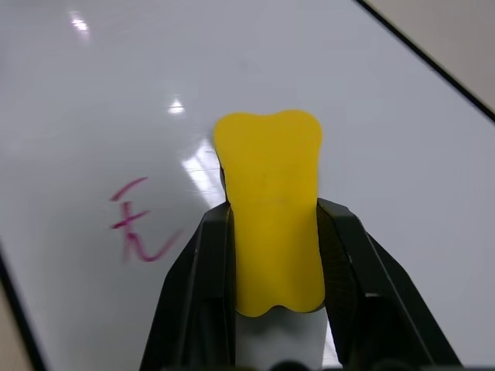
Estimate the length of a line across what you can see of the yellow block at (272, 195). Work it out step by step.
Actual size: about 6.2 cm
Edges: (265, 115), (282, 304)
Size in pixels = sqrt((282 - 265)^2 + (304 - 115)^2) = 190 px
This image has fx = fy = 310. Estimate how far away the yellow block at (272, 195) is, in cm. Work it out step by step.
Depth = focal length * actual size / size in pixels = 310 * 6.2 / 190 = 10.1 cm
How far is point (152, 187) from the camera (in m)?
0.117
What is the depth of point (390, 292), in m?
0.062
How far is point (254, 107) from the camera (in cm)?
12.9
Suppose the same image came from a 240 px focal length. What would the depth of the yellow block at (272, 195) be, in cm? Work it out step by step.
Depth = focal length * actual size / size in pixels = 240 * 6.2 / 190 = 7.8 cm
